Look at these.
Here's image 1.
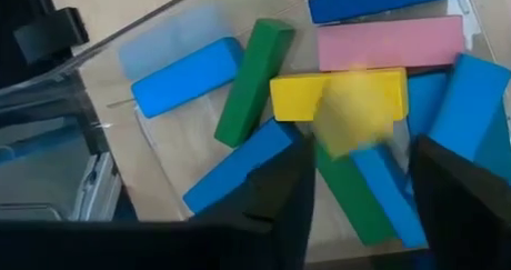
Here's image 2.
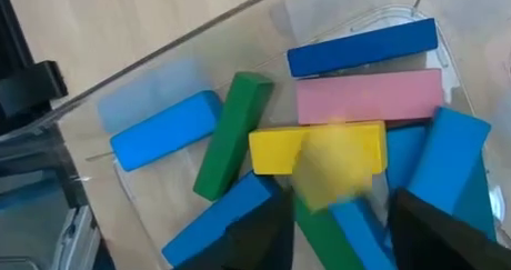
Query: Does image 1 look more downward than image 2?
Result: Yes.
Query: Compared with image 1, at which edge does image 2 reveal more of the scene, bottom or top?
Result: Top.
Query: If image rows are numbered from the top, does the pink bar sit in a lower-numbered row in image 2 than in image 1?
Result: No.
